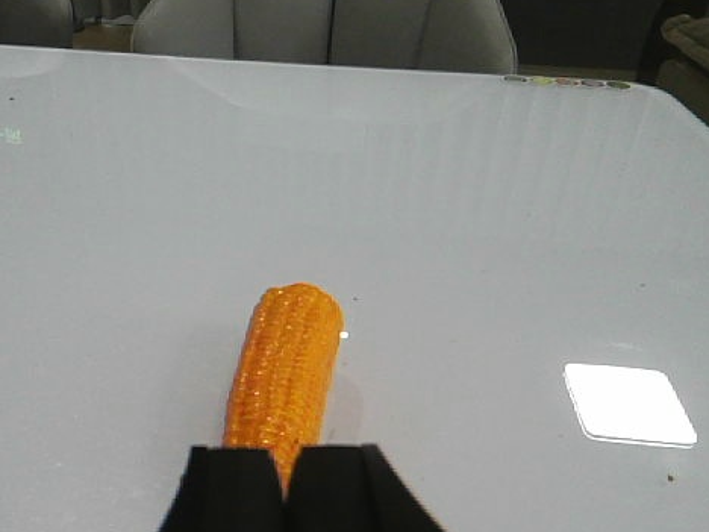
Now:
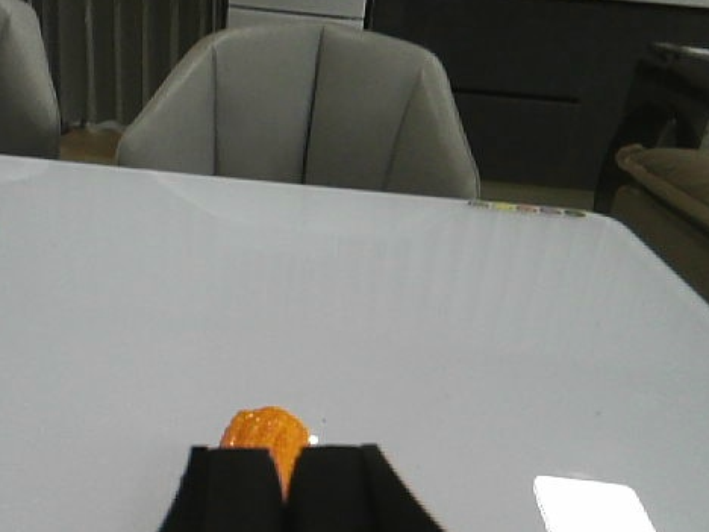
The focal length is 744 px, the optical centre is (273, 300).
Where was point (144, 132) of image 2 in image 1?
[159, 16]
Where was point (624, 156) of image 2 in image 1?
[671, 28]
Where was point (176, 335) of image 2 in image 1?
[199, 228]
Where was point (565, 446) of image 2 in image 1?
[598, 330]
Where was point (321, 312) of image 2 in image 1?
[347, 201]
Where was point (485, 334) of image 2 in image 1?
[517, 218]
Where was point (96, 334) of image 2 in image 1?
[118, 228]
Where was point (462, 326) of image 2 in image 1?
[494, 211]
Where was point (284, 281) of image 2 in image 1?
[308, 169]
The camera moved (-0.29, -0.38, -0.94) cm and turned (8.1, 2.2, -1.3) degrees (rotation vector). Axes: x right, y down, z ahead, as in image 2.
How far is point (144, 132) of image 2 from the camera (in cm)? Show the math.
In image 1: (159, 16)
Lens distortion: small
Corrected for the turn = (159, 16) rotated by (-8.1, -2.2, 1.3) degrees = (140, 127)
Shift in y = 127 - 132 = -5 px, too small to triangulate
Depth ~ 97.2 cm
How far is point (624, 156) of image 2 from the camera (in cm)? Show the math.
In image 1: (671, 28)
Lens distortion: small
Corrected for the turn = (671, 28) rotated by (-8.1, -2.2, 1.3) degrees = (625, 154)
Shift in y = 154 - 156 = -2 px, too small to triangulate
Depth ~ 164.2 cm
